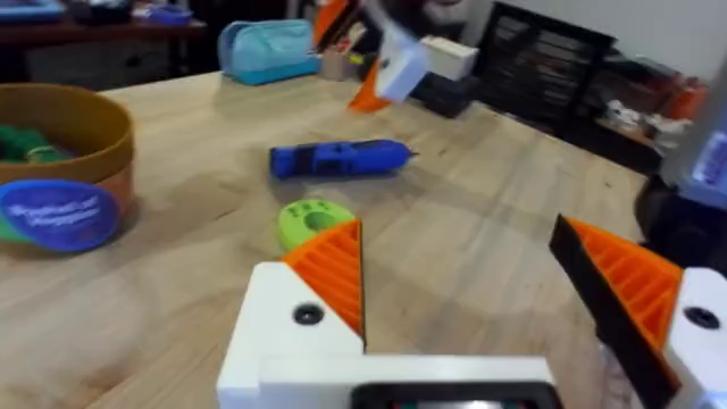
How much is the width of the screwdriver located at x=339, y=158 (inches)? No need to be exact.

2 inches

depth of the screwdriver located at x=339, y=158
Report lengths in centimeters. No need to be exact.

52 centimeters

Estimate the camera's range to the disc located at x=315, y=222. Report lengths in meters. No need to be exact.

0.44 meters

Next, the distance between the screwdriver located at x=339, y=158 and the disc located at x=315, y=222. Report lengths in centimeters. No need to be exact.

11 centimeters

